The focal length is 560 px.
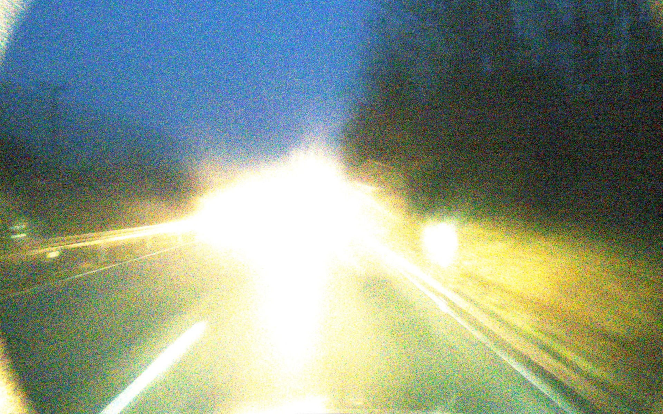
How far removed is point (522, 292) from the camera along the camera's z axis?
871cm

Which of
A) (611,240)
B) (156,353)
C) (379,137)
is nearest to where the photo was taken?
(156,353)

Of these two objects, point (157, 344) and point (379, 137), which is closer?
point (157, 344)

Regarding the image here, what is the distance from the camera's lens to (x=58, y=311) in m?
7.59

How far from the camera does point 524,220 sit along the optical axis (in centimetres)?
1391

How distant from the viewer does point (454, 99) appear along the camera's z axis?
864 inches

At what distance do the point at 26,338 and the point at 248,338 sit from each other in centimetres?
246

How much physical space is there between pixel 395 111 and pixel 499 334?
2388cm

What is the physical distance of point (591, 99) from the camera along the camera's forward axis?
1769cm

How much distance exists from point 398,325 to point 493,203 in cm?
1303

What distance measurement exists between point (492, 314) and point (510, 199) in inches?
437

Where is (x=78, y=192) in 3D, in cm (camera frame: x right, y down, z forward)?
(-2050, -84, 4428)

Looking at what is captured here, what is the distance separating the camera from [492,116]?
21878mm

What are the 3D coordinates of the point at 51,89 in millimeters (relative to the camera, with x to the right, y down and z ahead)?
(-11532, -4406, 22538)

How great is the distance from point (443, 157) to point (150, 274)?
2153cm

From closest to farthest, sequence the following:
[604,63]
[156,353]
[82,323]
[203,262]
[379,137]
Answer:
[156,353]
[82,323]
[203,262]
[604,63]
[379,137]

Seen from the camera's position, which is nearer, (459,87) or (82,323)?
(82,323)

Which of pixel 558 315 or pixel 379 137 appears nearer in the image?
pixel 558 315

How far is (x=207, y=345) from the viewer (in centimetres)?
609

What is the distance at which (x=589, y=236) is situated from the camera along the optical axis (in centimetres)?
987

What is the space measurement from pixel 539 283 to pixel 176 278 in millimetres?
6750

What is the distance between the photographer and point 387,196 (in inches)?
1991

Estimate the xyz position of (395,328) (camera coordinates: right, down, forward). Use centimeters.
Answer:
(74, 151, 708)
